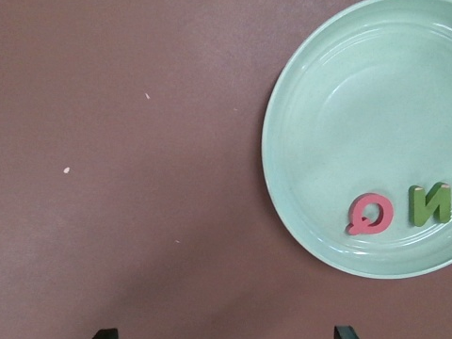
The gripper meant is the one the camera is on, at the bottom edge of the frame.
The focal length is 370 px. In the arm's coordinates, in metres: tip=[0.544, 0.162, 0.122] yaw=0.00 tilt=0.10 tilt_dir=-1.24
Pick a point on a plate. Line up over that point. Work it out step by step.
Plate: pixel (411, 91)
Going straight down, the gripper lands at: (230, 244)
Error right in the picture ≈ 0.135 m
Error up in the picture ≈ 0.115 m
Picture right, in the arm's axes = (cos(yaw), sin(yaw)) = (cos(0.00), sin(0.00)) = (1.000, 0.000)
Picture up, in the arm's axes = (-sin(yaw), cos(yaw)) = (0.000, 1.000)
Move = error right · picture right + error up · picture up = 0.135 · (1.000, 0.000) + 0.115 · (0.000, 1.000) = (0.135, 0.115) m
Target = tip + move = (0.544, 0.162) + (0.135, 0.115) = (0.679, 0.277) m
Length of the move = √(0.135² + 0.115²) = 0.177 m
Already lined up (within 0.02 m)? 0.177 ≥ 0.02, so no
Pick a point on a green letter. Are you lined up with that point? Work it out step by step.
Green letter: pixel (435, 201)
Going straight down, the gripper lands at: (230, 244)
Error right in the picture ≈ 0.158 m
Error up in the picture ≈ 0.033 m
Picture right, in the arm's axes = (cos(yaw), sin(yaw)) = (cos(0.00), sin(0.00)) = (1.000, 0.000)
Picture up, in the arm's axes = (-sin(yaw), cos(yaw)) = (0.000, 1.000)
Move = error right · picture right + error up · picture up = 0.158 · (1.000, 0.000) + 0.033 · (0.000, 1.000) = (0.158, 0.033) m
Target = tip + move = (0.544, 0.162) + (0.158, 0.033) = (0.702, 0.195) m
Length of the move = √(0.158² + 0.033²) = 0.161 m
Lined up (within 0.02 m)? 0.161 ≥ 0.02, so no
